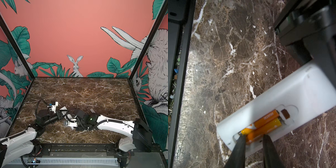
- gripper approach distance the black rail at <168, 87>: 0.094 meters
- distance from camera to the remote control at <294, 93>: 0.086 meters
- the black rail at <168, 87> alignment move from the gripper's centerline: 0.154 meters to the left, 0.009 meters up
